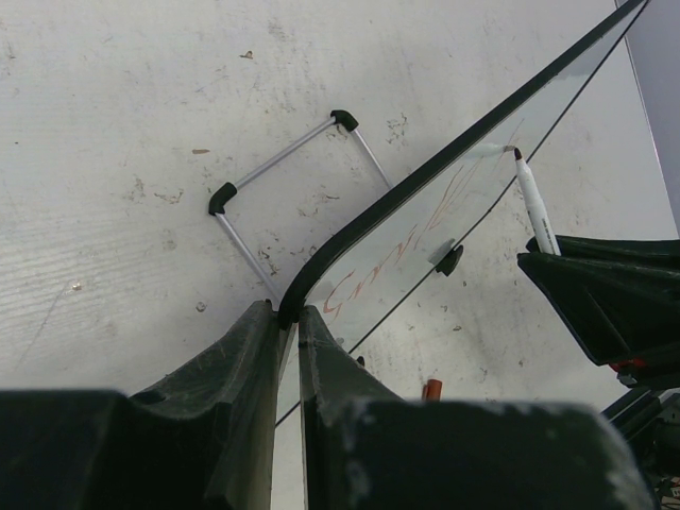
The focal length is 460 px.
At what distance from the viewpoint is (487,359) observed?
45.4 centimetres

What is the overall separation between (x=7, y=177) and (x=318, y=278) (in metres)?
0.23

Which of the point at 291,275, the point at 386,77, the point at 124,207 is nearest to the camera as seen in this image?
the point at 124,207

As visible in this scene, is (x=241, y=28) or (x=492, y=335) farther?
(x=492, y=335)

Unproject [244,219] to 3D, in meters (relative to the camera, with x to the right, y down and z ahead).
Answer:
(-0.069, -0.026, 0.330)

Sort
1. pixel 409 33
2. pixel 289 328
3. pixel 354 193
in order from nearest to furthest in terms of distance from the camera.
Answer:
pixel 289 328 < pixel 354 193 < pixel 409 33

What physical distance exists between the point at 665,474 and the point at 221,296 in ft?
1.89

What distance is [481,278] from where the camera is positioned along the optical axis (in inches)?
18.39

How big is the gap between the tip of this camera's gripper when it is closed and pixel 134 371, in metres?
0.17

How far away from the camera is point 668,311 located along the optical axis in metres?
0.26

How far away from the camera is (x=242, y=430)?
0.251ft

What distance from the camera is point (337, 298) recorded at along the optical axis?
0.570 ft

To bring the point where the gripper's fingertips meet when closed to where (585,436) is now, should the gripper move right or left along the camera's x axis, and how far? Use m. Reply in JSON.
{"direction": "right", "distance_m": 0.035}

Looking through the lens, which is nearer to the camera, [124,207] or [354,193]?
[124,207]

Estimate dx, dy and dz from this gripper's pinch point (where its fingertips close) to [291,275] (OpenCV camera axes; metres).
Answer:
(-0.019, -0.003, 0.197)

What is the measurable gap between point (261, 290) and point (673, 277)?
24.5cm

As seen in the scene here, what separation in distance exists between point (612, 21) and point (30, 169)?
32.6cm

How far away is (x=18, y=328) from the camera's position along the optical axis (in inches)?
9.45

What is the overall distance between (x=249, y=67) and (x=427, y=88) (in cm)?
19.3

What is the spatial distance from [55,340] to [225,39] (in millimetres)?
244

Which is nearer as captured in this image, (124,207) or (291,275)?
(124,207)

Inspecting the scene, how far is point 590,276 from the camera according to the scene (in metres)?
0.28

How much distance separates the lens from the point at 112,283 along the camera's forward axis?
272 mm

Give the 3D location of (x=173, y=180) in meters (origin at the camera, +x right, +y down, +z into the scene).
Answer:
(-0.113, -0.051, 0.304)

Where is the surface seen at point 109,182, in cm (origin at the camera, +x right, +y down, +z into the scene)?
(-14.6, -4.6, 27.9)

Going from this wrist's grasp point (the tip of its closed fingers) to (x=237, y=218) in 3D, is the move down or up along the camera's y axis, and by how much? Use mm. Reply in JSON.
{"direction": "up", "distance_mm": 45}

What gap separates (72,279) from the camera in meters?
0.26
